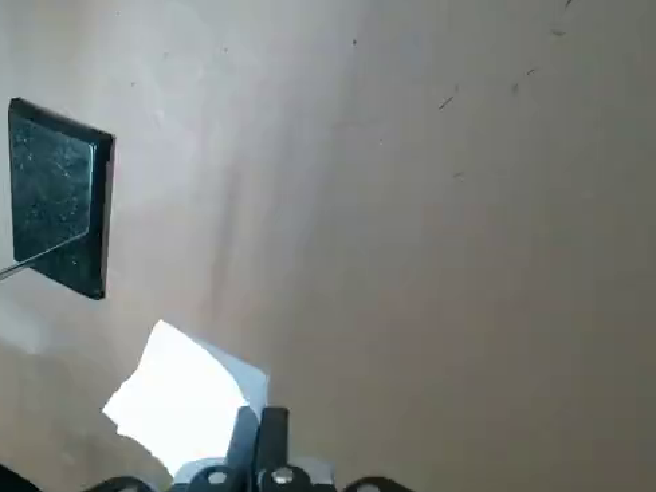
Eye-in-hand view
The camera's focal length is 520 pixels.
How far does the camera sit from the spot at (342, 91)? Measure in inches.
16.7
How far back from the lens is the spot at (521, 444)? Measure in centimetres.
49.1
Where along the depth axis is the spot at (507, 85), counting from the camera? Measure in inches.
15.1
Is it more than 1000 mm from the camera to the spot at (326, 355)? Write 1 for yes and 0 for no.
0
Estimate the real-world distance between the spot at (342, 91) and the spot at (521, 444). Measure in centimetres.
35.8
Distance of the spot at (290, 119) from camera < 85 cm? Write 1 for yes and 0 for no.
1
